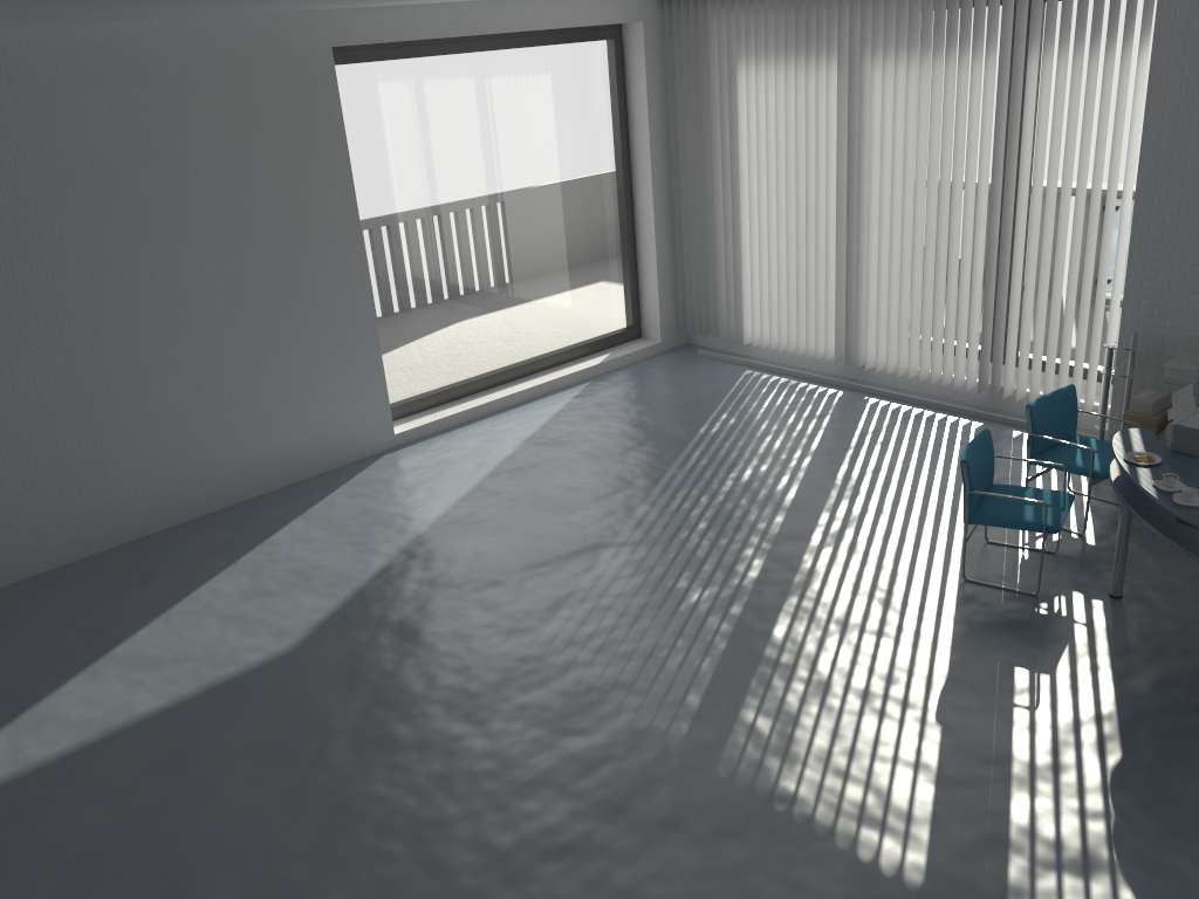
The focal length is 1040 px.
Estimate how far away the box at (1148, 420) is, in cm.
665.9
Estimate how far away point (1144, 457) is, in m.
4.80
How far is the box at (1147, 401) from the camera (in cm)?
661.6
